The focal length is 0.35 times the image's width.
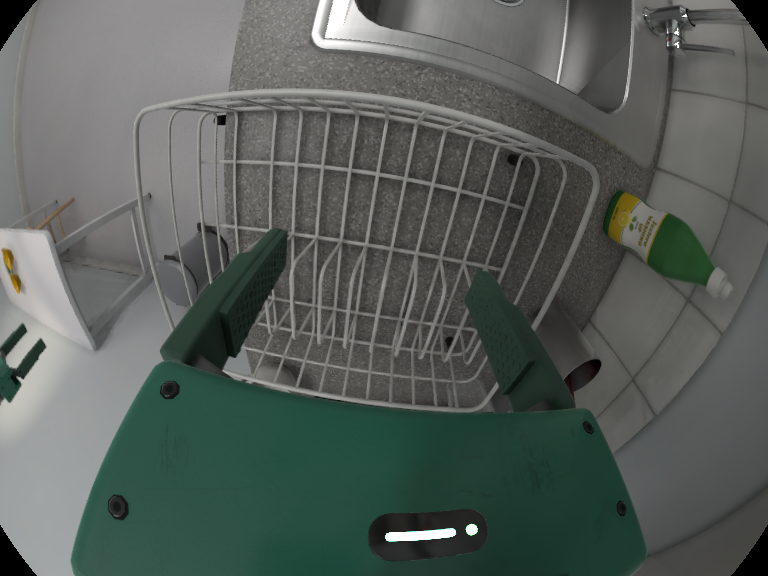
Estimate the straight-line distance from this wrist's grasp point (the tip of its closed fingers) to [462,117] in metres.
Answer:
0.115

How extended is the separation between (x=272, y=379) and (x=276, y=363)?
2.16 inches

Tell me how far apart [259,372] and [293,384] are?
0.199 feet

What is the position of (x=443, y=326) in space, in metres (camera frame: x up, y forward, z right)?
(-0.055, 0.379, 0.085)

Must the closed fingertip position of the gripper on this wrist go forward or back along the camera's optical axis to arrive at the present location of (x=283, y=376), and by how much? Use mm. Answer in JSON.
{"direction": "forward", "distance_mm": 261}

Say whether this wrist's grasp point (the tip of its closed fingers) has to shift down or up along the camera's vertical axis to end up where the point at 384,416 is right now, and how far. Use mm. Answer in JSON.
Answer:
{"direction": "down", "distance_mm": 35}

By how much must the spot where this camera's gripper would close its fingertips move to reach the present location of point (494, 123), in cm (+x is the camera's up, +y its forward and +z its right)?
(10.1, 0.6, 7.6)

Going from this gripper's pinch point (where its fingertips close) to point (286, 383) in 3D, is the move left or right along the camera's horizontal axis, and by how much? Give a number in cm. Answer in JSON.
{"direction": "left", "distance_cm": 15.7}

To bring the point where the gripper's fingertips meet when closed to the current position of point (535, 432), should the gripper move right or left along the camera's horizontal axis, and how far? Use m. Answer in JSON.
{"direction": "right", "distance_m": 0.034}

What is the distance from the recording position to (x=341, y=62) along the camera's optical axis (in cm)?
21.3

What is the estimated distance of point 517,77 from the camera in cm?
21.4

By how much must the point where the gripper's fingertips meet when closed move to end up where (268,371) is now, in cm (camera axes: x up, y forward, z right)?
(-14.7, 25.5, -18.7)

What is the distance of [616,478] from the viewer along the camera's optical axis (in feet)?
0.118

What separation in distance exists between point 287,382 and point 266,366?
0.046 m

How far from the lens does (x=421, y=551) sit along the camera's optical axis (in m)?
0.025

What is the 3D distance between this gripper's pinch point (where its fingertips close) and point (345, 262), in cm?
20.5

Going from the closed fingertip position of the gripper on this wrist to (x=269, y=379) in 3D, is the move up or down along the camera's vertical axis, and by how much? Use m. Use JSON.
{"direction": "down", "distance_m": 0.155}

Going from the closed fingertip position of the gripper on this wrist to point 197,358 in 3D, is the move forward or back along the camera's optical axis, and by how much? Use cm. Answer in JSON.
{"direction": "back", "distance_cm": 8.6}

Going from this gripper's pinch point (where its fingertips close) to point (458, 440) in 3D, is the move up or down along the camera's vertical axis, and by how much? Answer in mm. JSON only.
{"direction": "down", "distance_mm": 40}

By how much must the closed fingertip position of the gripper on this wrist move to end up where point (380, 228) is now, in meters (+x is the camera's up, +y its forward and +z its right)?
(0.060, 0.174, -0.003)
